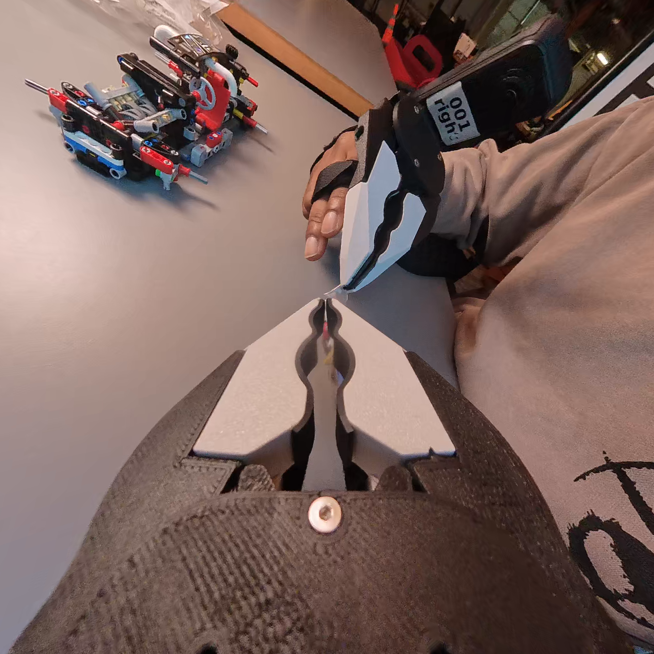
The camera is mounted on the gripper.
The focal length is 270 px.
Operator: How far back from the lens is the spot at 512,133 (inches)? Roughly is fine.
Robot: 135 inches
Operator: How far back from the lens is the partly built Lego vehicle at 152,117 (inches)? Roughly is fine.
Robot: 9 inches
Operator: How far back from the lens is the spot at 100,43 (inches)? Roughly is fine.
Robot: 11 inches
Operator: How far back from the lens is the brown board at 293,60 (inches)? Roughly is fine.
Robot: 20 inches
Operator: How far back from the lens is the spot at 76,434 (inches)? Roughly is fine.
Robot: 5 inches
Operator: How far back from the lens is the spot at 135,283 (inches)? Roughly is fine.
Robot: 7 inches
